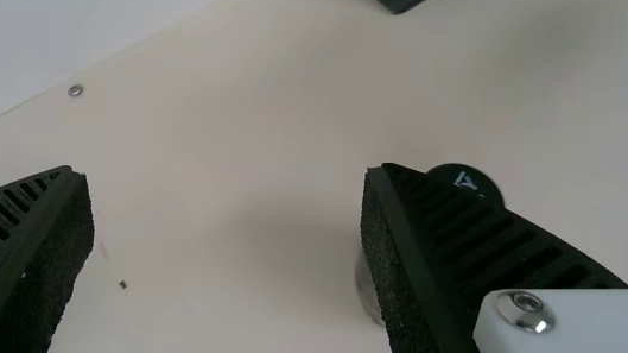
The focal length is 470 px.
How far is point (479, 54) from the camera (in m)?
0.446
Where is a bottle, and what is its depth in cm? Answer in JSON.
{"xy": [365, 290], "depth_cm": 34.7}
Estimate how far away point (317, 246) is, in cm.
36.7
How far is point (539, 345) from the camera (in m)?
0.061
